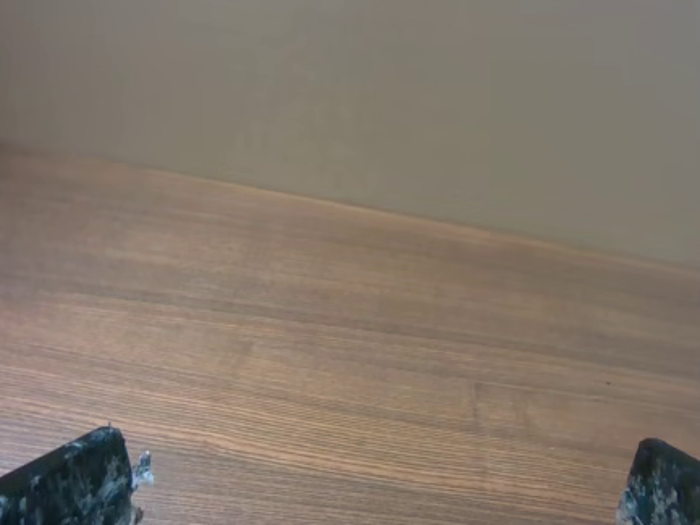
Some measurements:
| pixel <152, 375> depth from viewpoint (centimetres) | 34.1 |
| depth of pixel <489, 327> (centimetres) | 44.2 |
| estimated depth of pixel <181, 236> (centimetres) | 50.1 |
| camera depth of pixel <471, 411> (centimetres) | 35.0 |
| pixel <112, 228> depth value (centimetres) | 49.5 |
